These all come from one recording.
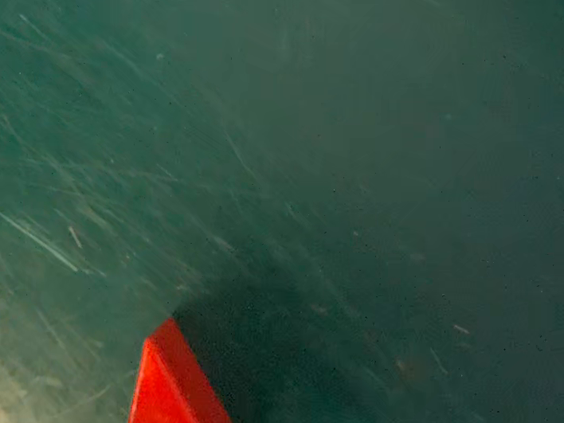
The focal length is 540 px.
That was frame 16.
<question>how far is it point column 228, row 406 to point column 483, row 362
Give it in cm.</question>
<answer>Roughly 6.3cm.</answer>
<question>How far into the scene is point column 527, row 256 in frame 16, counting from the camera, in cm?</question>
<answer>Depth: 14.5cm.</answer>
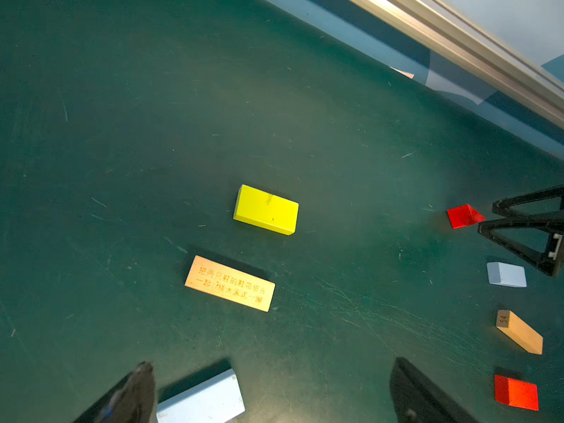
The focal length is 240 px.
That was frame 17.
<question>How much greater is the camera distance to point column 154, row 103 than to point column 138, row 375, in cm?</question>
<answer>Looks like 14.4cm.</answer>
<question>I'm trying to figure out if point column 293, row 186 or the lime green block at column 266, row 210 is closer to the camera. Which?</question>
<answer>The lime green block at column 266, row 210 sits closer.</answer>
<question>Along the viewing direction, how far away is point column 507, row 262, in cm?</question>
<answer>36.2cm from the camera.</answer>
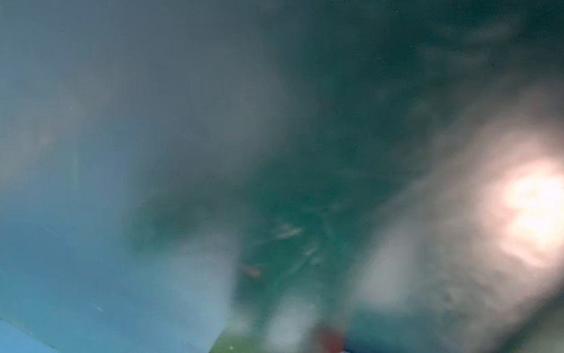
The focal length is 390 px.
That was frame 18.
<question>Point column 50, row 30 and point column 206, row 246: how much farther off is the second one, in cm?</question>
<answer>It's 2.5cm farther away.</answer>
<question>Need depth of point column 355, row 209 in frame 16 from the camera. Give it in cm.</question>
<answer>14.3cm, roughly.</answer>
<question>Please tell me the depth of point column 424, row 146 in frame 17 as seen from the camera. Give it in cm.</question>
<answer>That's 35.0cm.</answer>
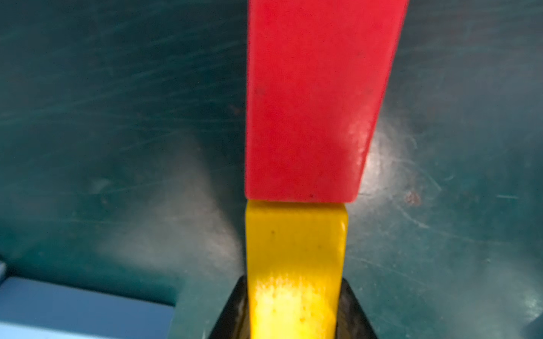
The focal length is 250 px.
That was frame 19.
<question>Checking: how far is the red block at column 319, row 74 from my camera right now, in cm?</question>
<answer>That's 5.4cm.</answer>
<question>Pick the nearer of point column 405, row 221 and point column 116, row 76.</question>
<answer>Point column 116, row 76 is closer.</answer>
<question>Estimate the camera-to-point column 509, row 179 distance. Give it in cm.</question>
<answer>Close to 8.5cm.</answer>
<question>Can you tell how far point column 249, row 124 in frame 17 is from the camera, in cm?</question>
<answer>About 25.3cm from the camera.</answer>
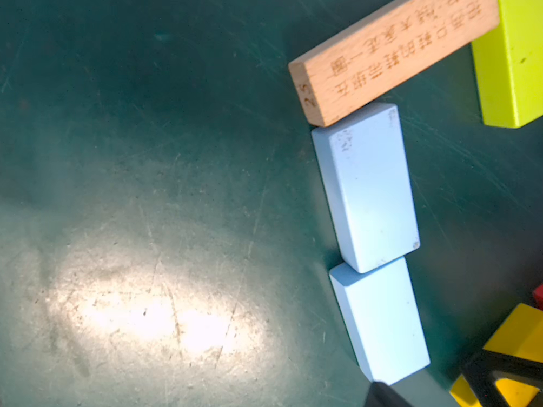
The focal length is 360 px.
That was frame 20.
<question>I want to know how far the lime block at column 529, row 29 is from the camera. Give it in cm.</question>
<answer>Depth: 15.8cm.</answer>
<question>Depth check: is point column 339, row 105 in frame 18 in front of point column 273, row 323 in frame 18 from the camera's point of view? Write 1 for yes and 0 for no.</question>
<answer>1</answer>
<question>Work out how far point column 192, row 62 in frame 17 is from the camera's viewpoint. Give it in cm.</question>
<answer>Maybe 24.7cm.</answer>
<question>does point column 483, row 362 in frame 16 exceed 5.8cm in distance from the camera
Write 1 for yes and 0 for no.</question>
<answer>1</answer>
